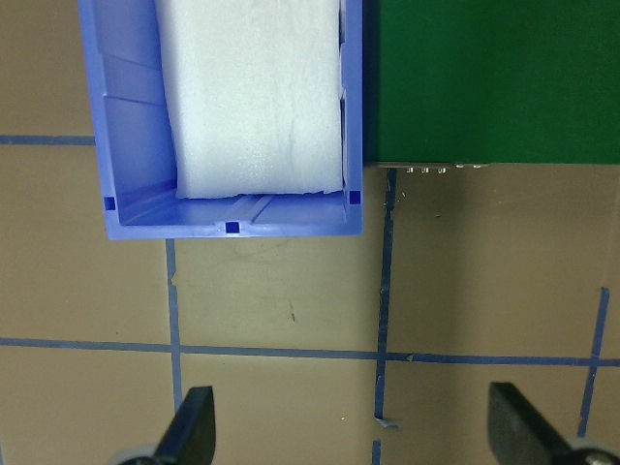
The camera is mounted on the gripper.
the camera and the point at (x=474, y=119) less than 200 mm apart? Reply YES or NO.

NO

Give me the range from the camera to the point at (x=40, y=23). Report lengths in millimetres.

Its depth is about 454 mm.

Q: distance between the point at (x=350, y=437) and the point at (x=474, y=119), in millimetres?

~392 mm

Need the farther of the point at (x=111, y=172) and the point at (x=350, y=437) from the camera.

The point at (x=350, y=437) lies farther out.

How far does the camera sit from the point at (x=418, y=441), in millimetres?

That's 542 mm.

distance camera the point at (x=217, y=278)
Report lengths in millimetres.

507 mm or so.

